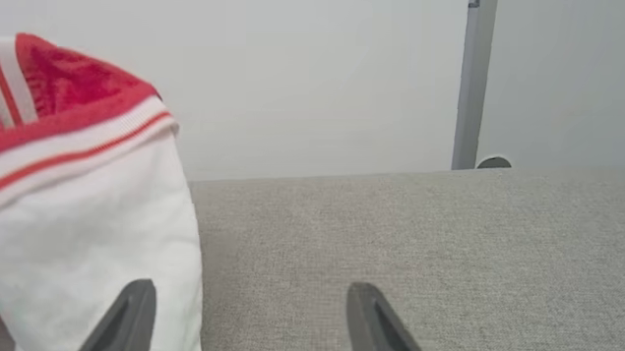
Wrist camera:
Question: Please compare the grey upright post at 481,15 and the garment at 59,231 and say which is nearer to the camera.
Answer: The garment.

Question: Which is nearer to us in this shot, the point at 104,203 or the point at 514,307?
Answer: The point at 104,203.

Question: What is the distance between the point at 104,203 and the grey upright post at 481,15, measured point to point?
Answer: 20.0 inches.

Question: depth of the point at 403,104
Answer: 23.6 inches.

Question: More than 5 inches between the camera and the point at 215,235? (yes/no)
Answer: Yes.

